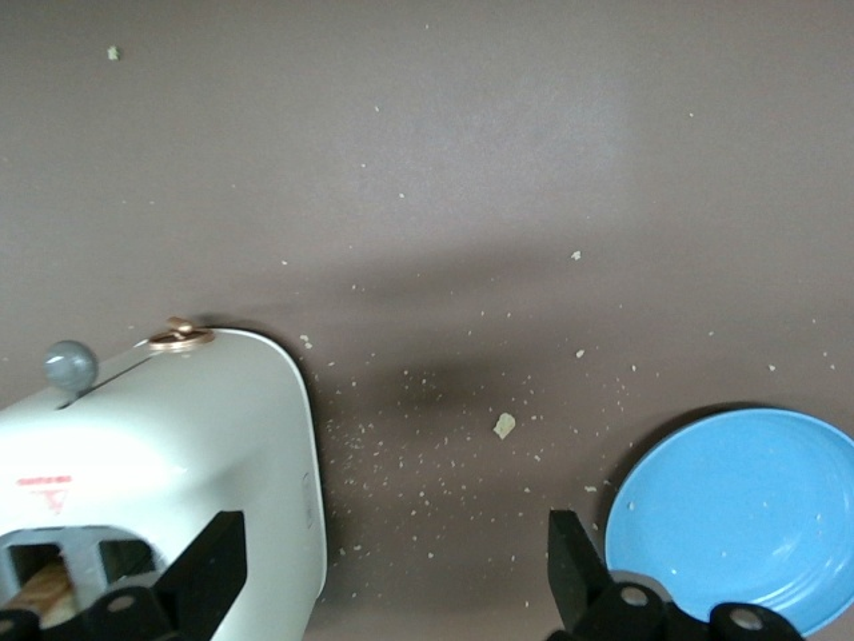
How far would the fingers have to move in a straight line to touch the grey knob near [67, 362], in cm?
Something like 17.1 centimeters.

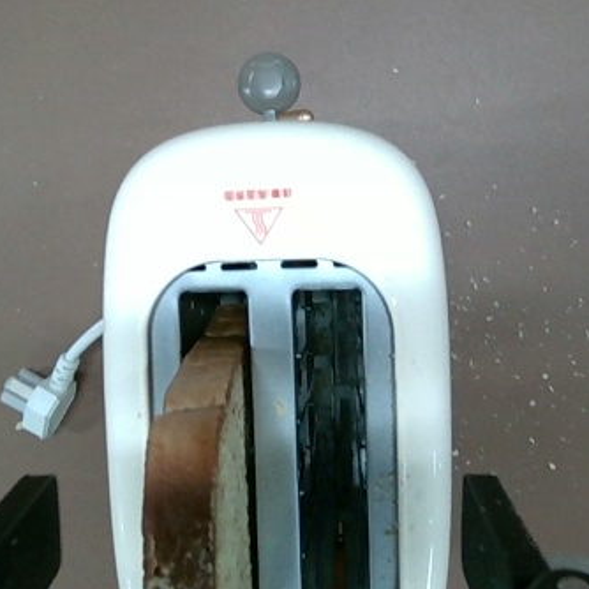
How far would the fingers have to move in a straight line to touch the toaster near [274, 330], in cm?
Something like 9.0 centimeters.

